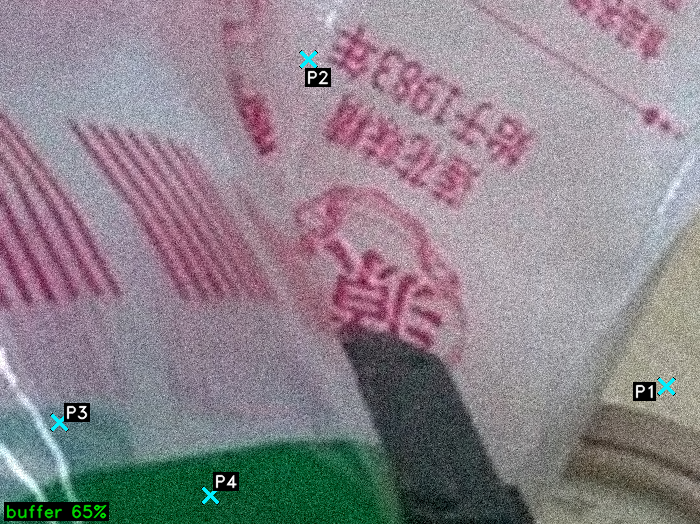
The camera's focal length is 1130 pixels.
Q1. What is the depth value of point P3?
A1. 0.068 metres.

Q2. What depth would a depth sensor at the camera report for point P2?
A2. 0.133 metres.

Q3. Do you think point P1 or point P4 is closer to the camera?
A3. Point P4.

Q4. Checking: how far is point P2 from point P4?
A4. 0.074 metres.

